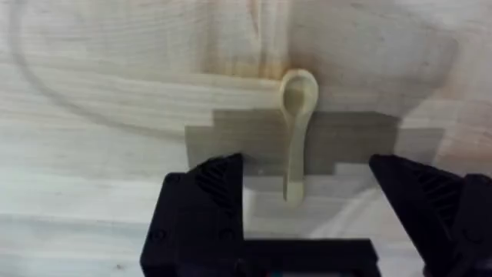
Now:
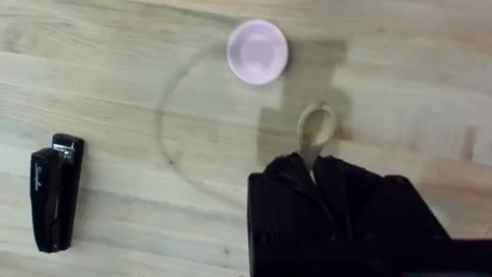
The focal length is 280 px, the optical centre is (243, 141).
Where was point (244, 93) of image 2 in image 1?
out of view
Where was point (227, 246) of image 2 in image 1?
[121, 262]
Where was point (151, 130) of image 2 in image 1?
out of view
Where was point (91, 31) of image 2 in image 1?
out of view
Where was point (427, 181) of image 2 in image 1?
[458, 150]
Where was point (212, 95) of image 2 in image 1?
out of view
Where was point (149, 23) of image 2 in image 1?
out of view
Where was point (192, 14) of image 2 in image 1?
out of view
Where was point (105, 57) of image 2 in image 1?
out of view
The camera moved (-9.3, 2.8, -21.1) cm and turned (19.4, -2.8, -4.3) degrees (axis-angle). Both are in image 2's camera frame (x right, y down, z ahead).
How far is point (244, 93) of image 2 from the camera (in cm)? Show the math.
Same point in image 1: out of view, so can't triangulate
Estimated depth: about 38.6 cm
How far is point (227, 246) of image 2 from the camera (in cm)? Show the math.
Same point in image 1: (121, 262)
Lens distortion: small
Without the rotation = (121, 262) rotated by (-19.4, 2.8, 4.3) degrees = (96, 382)
Parallax in y = 382 - 246 = 136 px
Pixels from centre = 382 - 141 = 241 px
Depth = (focal length * move down - pixels from centre * move ahead) / parallax = (280 * 2.8 - 241 * (-21.1)) / 136 = (784 - (-5085.1)) / 136 = 5869.1 / 136 = 43.2 cm
